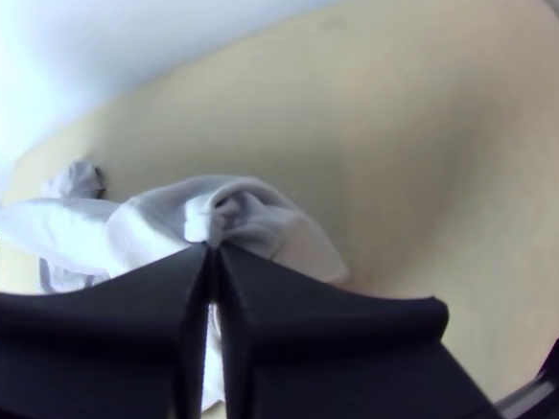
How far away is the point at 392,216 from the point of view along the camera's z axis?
293 millimetres

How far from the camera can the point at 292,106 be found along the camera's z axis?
1.229ft

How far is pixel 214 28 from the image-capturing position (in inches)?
18.45

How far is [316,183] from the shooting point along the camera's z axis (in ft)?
1.10

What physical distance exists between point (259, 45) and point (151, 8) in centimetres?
18.0

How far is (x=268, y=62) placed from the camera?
41.2 cm

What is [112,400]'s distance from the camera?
0.03 meters

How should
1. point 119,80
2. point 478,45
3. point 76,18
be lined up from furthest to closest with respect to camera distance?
point 119,80
point 76,18
point 478,45

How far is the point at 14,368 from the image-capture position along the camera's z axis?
2.9 cm

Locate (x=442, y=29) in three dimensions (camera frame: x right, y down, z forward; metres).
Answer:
(0.208, -0.202, 0.318)

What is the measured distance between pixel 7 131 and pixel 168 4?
0.56m

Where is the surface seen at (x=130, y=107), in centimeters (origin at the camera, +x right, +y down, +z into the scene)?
(-25.8, -17.7, 51.6)

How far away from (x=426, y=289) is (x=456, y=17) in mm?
312

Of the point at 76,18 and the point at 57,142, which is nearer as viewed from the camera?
the point at 76,18

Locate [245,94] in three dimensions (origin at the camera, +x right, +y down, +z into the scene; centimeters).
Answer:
(-4.1, -15.0, 41.1)

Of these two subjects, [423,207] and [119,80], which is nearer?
[423,207]

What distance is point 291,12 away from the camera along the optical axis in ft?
1.50

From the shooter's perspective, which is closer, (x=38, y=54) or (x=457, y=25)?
(x=457, y=25)

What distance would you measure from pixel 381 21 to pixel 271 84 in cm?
16.9

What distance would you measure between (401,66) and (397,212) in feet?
0.55

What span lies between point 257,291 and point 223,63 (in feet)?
1.50

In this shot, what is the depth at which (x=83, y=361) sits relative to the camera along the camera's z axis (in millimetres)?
36

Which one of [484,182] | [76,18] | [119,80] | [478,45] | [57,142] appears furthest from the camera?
[57,142]
